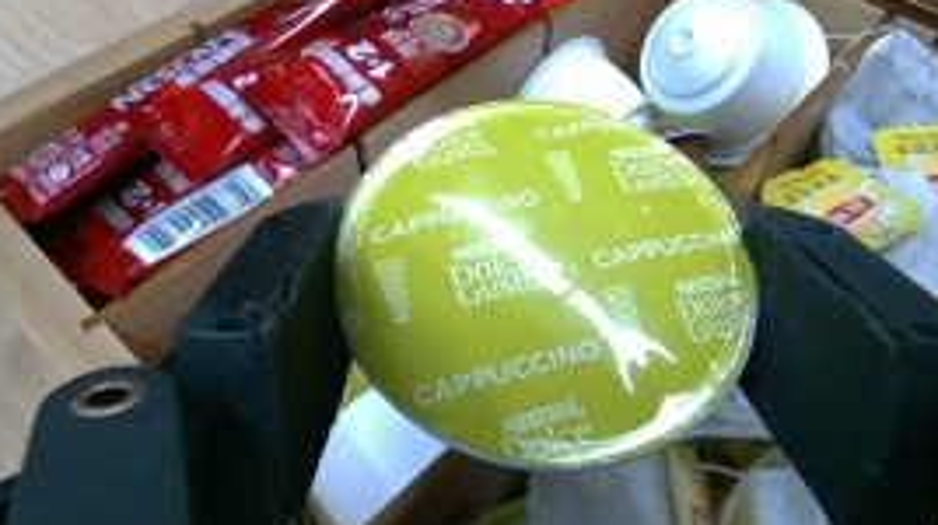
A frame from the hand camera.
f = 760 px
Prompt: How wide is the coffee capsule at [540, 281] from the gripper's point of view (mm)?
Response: Looks like 47 mm.

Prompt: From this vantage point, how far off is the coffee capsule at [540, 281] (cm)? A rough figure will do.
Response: It's 8 cm away.

